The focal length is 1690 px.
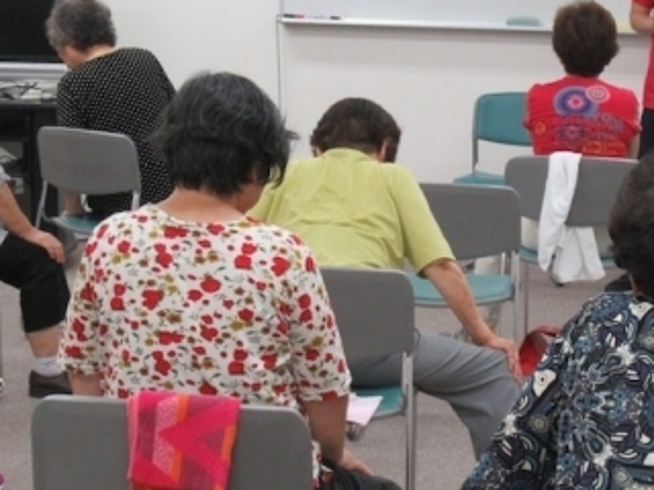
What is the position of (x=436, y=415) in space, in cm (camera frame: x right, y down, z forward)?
(32, 50, 500)

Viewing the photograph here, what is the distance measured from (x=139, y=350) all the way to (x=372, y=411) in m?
0.66

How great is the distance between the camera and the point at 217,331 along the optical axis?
8.32 feet

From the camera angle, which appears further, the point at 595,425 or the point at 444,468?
the point at 444,468

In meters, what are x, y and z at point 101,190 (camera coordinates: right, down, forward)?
(-0.71, -0.17, 5.43)

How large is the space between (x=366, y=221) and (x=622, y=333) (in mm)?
1721

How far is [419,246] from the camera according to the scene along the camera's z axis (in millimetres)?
3650

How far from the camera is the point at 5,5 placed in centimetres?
764

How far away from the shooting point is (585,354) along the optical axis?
196 cm

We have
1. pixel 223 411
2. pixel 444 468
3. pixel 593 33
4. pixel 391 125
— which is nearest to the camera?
pixel 223 411

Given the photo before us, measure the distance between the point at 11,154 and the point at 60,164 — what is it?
2.21 m

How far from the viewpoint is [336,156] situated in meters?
3.68

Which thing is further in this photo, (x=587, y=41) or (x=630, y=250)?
(x=587, y=41)

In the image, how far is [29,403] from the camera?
5158mm

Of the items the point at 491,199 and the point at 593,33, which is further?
the point at 593,33

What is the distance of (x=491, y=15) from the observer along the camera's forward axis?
725 centimetres

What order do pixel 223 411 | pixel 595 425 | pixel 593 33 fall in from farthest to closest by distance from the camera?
pixel 593 33 > pixel 223 411 > pixel 595 425

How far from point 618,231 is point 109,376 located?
941mm

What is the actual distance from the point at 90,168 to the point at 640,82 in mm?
2760

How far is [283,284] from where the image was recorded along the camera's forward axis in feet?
8.33

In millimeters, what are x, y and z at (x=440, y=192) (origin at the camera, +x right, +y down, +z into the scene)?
(302, -139, 4500)

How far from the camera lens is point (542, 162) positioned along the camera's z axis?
515 cm

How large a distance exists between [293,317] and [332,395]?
0.17 meters
